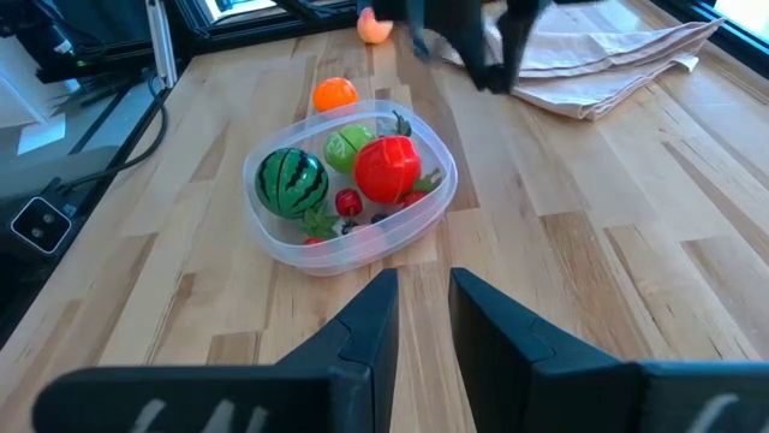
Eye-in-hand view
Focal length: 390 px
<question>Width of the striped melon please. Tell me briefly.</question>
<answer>Looks like 5.5 centimeters.</answer>
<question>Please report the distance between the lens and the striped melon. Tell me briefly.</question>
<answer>Roughly 30.3 centimeters from the viewpoint.</answer>
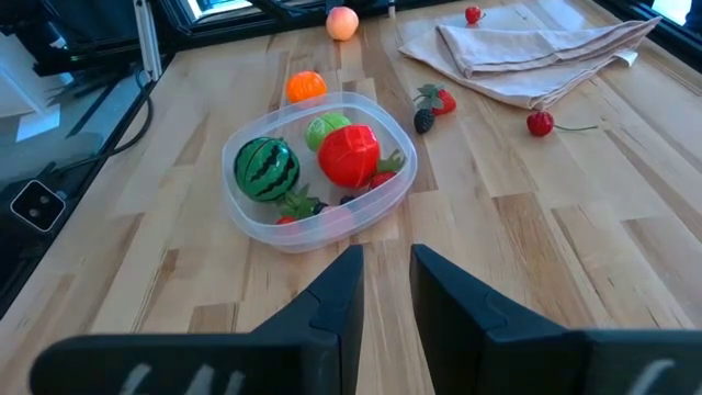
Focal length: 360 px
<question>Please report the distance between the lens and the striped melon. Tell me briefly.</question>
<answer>Roughly 30.3 centimeters from the viewpoint.</answer>
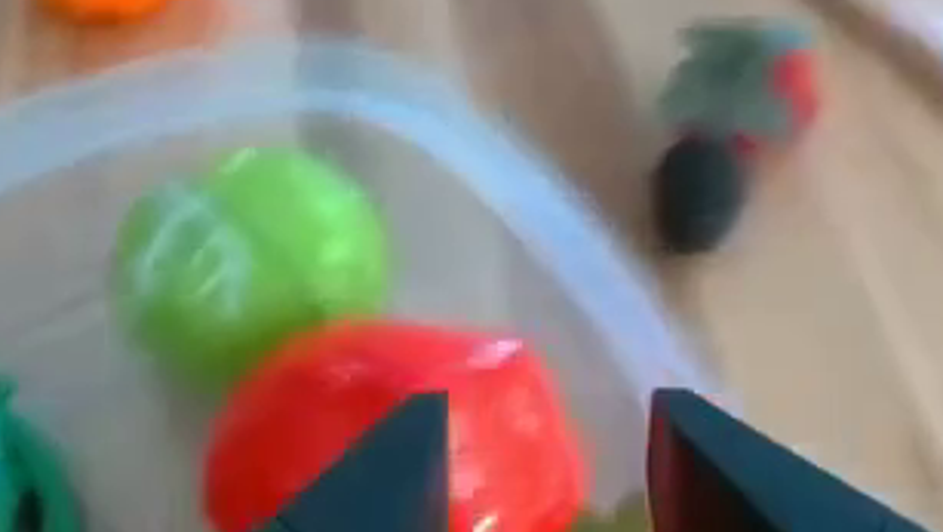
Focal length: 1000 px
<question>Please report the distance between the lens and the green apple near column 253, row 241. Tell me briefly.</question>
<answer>Roughly 17.4 centimeters from the viewpoint.</answer>
